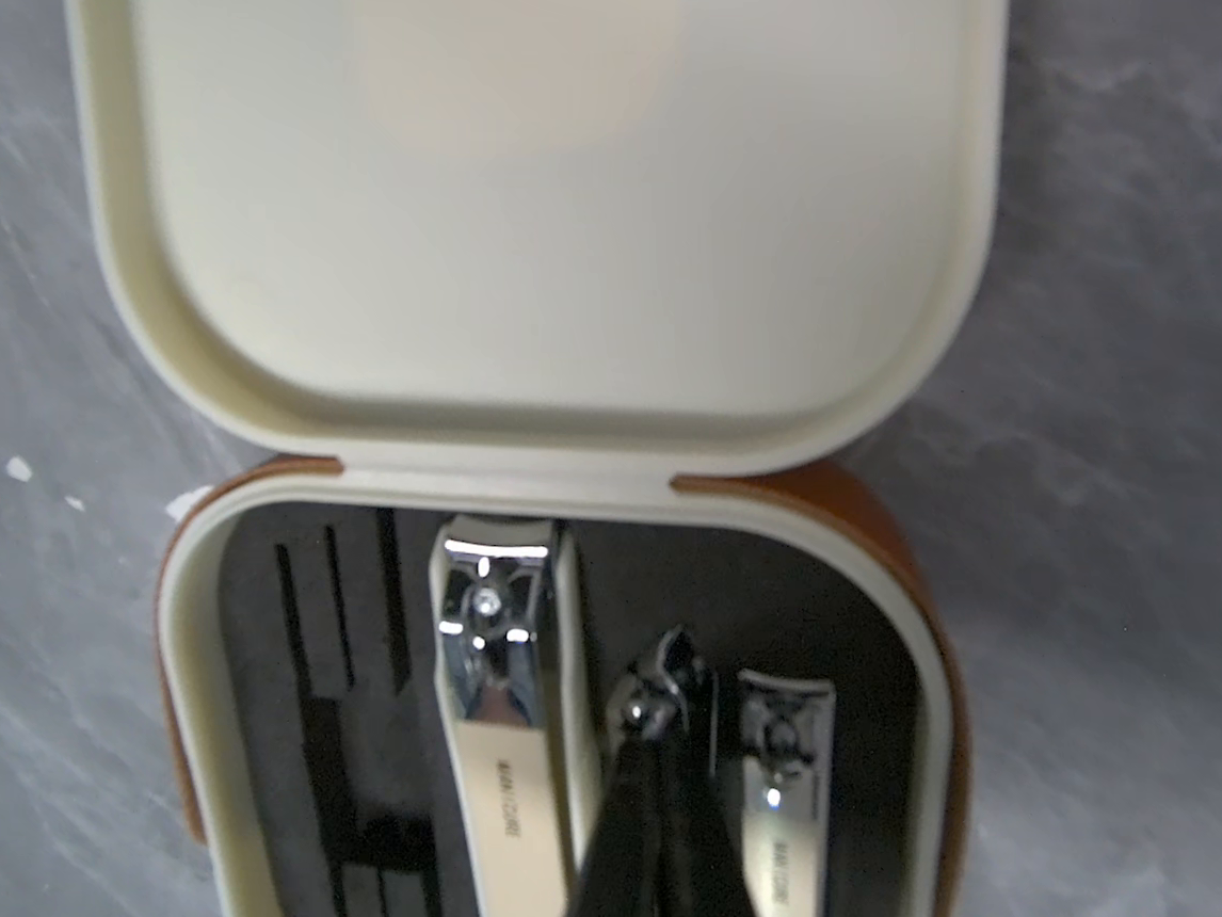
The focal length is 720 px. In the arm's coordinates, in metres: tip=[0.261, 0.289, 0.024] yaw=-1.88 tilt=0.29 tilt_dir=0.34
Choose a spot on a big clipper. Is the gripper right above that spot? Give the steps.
Big clipper: at (495, 741)
Where the gripper would land: (645, 701)
Error right in the picture ≈ -0.015 m
Error up in the picture ≈ 0.011 m, ignoring height (the point only appears below the landing spot because of the viewpoint)
Picture right, in the arm's axes = (cos(yaw), sin(yaw)) = (cos(-1.88), sin(-1.88)) = (-0.304, -0.953)
Picture up, in the arm's axes = (-sin(yaw), cos(yaw)) = (0.953, -0.304)
Move = error right × picture right + error up × picture up = -0.015 × (-0.304, -0.953) + 0.011 × (0.953, -0.304) = (0.015, 0.011) m
New position = tip + move = (0.261, 0.289) + (0.015, 0.011) = (0.276, 0.300) m
Distance to move = √(0.015² + 0.011²) = 0.019 m
Lined up (within 0.02 m)? 0.019 < 0.02, so yes
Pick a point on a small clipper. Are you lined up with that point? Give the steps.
Small clipper: at (778, 807)
Where the gripper would land: (645, 701)
Error right in the picture ≈ 0.019 m
Error up in the picture ≈ 0.003 m
Picture right, in the arm's axes = (cos(yaw), sin(yaw)) = (cos(-1.88), sin(-1.88)) = (-0.304, -0.953)
Picture up, in the arm's axes = (-sin(yaw), cos(yaw)) = (0.953, -0.304)
Move = error right × picture right + error up × picture up = 0.019 × (-0.304, -0.953) + 0.003 × (0.953, -0.304) = (-0.003, -0.019) m
New position = tip + move = (0.261, 0.289) + (-0.003, -0.019) = (0.258, 0.270) m
Distance to move = √((-0.003)² + (-0.019)²) = 0.019 m
Lined up (within 0.02 m)? 0.019 < 0.02, so yes
